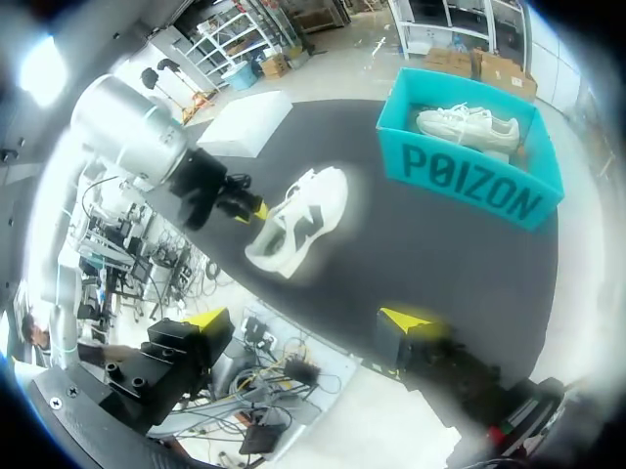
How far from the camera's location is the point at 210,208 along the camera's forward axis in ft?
0.918

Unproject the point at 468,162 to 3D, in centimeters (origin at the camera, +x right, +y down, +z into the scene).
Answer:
(28.0, -12.9, 25.9)

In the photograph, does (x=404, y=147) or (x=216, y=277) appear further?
(x=216, y=277)

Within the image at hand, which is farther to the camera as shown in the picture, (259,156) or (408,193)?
(259,156)

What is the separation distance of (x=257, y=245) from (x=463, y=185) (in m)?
0.457

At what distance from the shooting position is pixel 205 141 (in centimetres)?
73.9

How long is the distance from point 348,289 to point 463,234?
0.899 ft

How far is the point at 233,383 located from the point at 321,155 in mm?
1239

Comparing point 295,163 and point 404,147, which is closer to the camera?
point 404,147

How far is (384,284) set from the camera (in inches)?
15.01

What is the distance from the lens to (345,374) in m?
0.894

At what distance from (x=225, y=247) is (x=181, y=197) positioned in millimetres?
345

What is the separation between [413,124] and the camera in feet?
1.488

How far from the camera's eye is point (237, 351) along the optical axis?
3.505 feet

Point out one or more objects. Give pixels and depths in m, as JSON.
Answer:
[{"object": "shoe", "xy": [297, 220], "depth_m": 0.420}, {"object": "shoebox", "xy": [470, 187], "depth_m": 0.302}]

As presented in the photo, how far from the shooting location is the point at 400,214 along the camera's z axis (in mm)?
414

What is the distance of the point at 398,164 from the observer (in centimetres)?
38.8

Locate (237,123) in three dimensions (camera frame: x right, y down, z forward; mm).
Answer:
(-264, -432, 670)
